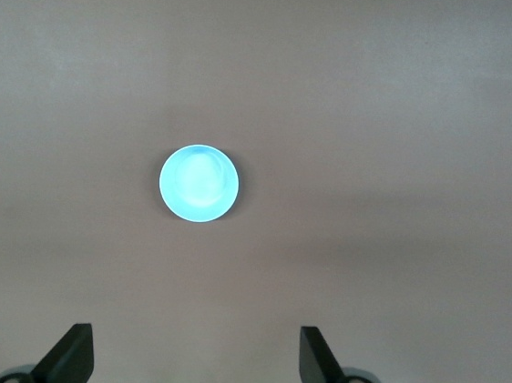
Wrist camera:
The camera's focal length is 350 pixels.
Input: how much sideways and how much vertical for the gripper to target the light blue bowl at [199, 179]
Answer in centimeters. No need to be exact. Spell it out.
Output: left by two centimetres, up by five centimetres
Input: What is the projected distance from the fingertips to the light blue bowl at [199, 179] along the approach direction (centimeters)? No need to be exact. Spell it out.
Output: forty-three centimetres
